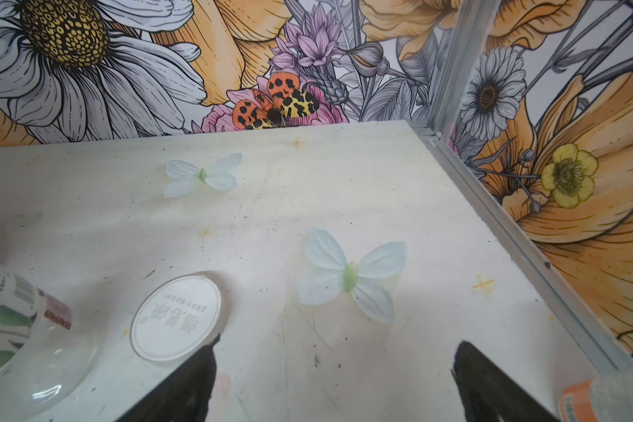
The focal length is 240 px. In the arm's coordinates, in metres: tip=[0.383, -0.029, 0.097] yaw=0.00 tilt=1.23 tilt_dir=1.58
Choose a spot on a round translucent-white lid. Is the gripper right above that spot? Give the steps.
Round translucent-white lid: at (176, 317)
Going straight down, the gripper lands at: (334, 400)
Error right in the image ≈ -0.126 m
Error up in the image ≈ 0.047 m
Image right, in the arm's axes = (cos(yaw), sin(yaw)) = (cos(0.00), sin(0.00)) = (1.000, 0.000)
Image up, in the arm's axes = (-sin(yaw), cos(yaw)) = (0.000, 1.000)
Move = error right × image right + error up × image up = -0.126 × (1.000, 0.000) + 0.047 × (0.000, 1.000) = (-0.126, 0.047) m
Goal = tip + move = (0.383, -0.029) + (-0.126, 0.047) = (0.257, 0.018) m
Length of the move = √((-0.126)² + 0.047²) = 0.134 m
Lined up (within 0.02 m)? 0.134 ≥ 0.02, so no
